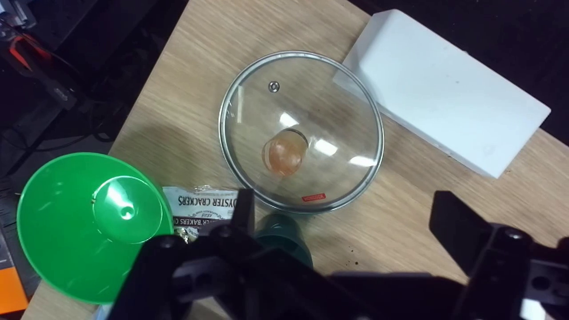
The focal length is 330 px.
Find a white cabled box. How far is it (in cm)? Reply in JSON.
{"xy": [444, 94], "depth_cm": 29.8}
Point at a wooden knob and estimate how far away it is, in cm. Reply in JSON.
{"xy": [286, 153], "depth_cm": 28.7}
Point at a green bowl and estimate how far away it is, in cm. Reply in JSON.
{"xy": [67, 226], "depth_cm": 35.6}
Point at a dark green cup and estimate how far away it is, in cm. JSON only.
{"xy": [281, 227], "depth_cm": 33.1}
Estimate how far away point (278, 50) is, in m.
0.354
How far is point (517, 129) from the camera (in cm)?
30.1
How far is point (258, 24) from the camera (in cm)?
35.1
